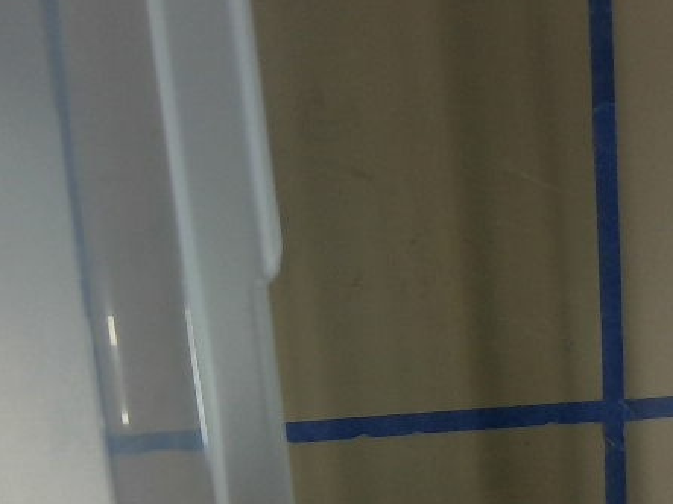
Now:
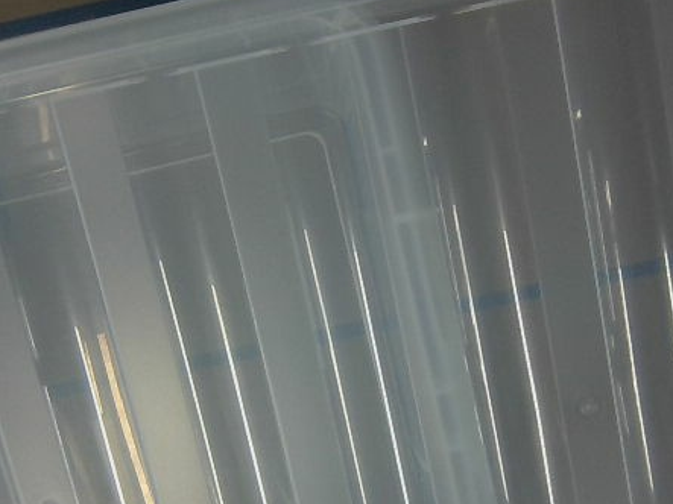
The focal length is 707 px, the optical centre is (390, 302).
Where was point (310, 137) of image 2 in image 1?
out of view
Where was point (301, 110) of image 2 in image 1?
out of view
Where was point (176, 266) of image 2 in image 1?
out of view
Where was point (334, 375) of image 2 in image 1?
out of view
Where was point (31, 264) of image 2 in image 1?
out of view
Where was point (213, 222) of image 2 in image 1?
out of view
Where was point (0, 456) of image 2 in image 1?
out of view
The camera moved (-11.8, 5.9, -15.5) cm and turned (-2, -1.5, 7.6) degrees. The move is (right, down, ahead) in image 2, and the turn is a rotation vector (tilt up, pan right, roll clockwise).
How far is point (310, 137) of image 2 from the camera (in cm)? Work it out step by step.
Same point in image 1: out of view, so can't triangulate
Depth ≈ 30.0 cm
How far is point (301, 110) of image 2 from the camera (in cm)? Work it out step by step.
Same point in image 1: out of view, so can't triangulate
Depth ≈ 29.8 cm
